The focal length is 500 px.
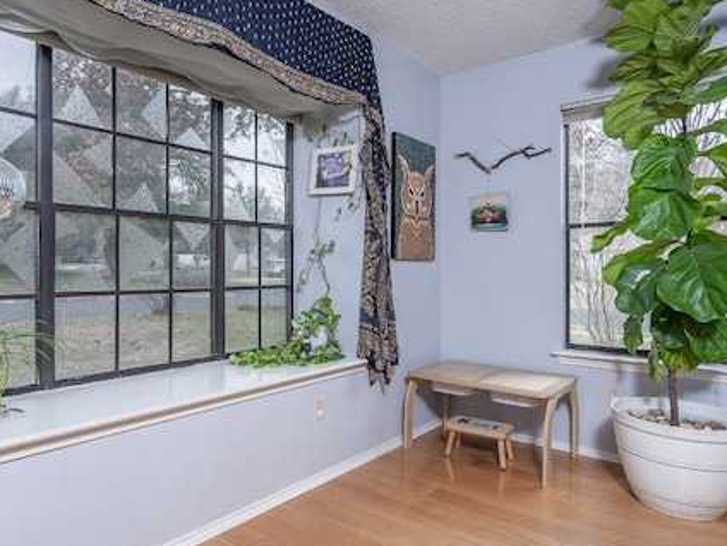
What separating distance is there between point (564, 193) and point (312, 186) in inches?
64.1

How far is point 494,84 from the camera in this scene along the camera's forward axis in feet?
11.6

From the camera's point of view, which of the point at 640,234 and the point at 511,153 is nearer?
the point at 640,234

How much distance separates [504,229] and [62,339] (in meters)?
2.76

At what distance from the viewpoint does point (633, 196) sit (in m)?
2.38

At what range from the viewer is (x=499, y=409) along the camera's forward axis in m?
3.56

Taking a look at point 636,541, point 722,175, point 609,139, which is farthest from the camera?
point 609,139

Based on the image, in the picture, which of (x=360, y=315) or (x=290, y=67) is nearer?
(x=290, y=67)

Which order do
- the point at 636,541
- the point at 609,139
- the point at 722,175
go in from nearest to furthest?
the point at 636,541
the point at 722,175
the point at 609,139

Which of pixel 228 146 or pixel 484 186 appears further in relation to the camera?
pixel 484 186

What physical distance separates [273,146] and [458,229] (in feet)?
4.89

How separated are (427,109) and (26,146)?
2.59 metres

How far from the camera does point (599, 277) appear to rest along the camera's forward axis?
10.7 ft

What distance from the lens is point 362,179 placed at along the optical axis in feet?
9.71

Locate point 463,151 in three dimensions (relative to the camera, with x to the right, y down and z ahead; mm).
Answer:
(709, -877, 3668)

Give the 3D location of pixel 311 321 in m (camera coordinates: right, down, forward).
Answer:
(-0.32, 0.29, 2.93)

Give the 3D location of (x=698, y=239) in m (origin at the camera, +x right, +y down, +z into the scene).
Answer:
(1.49, -0.15, 2.39)

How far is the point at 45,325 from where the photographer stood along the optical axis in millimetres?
1932

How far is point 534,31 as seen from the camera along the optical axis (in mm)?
3075

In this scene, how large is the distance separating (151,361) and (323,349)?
3.21 feet

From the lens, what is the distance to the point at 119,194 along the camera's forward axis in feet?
7.18

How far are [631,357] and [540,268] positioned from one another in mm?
732

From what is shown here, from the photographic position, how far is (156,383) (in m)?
2.18
